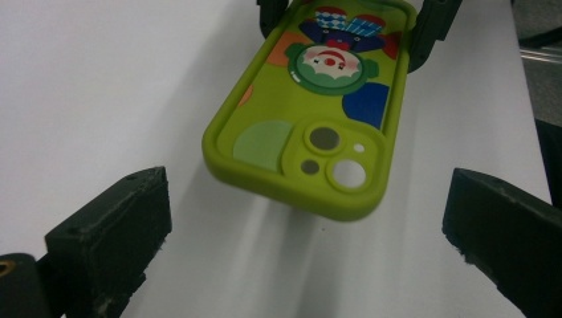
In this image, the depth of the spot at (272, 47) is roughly 15 centimetres.
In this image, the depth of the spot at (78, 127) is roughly 20 centimetres.
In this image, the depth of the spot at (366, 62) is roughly 14 centimetres.
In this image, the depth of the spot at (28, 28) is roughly 26 centimetres.
